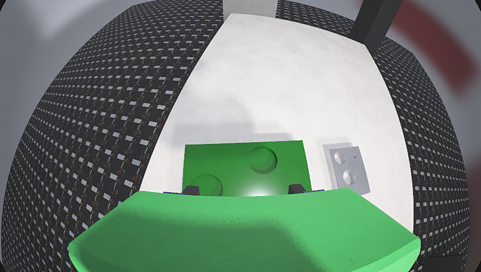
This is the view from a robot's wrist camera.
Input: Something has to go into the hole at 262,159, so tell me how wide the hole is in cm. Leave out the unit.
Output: 4.1
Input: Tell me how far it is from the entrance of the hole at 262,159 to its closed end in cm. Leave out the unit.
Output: 0.8
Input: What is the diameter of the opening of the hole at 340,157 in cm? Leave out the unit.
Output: 2.3
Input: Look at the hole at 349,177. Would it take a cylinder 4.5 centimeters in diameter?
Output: no
